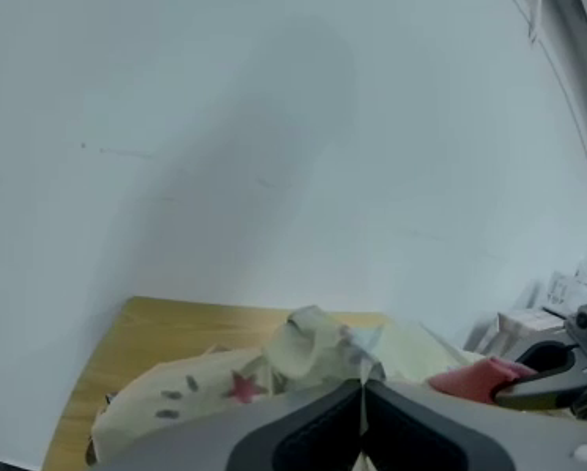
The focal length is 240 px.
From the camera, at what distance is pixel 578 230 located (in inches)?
44.28

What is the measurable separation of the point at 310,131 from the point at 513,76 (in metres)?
0.889

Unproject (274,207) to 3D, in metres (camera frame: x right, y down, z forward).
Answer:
(-0.037, -0.055, 0.469)

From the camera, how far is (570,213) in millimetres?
974

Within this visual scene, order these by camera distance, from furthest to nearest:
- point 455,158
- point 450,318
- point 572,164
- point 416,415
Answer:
point 572,164 → point 450,318 → point 455,158 → point 416,415

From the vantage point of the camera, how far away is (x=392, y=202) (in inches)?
21.18

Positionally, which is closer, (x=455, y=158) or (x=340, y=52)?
(x=340, y=52)

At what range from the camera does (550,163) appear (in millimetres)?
754

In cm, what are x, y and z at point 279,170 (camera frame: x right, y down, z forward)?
(-2.9, -12.2, 45.9)

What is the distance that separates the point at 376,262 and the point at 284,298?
0.799 feet

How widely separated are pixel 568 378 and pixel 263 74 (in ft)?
1.974

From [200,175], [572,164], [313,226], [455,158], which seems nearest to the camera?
[200,175]

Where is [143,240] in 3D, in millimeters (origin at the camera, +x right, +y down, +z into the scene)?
(-269, 4, 416)

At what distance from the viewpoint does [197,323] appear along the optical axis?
15.45 inches

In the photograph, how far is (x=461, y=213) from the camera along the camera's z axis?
24.15 inches

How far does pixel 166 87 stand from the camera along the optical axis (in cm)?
37.7

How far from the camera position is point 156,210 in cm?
41.4

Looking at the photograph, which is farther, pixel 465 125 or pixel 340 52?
pixel 465 125

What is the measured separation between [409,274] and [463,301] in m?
0.348

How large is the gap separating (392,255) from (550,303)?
4.176 ft

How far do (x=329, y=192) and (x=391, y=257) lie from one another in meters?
0.238

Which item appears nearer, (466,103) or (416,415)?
(416,415)

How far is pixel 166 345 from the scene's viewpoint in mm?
318
